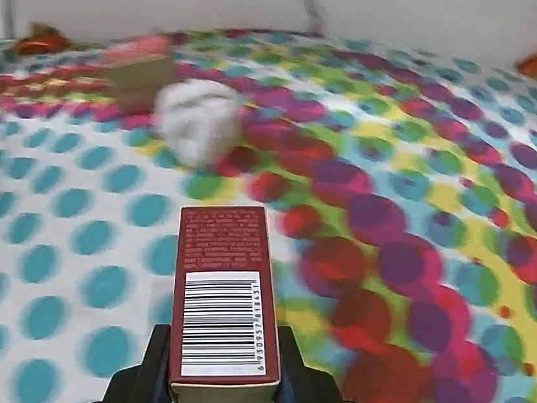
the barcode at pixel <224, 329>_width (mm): 21
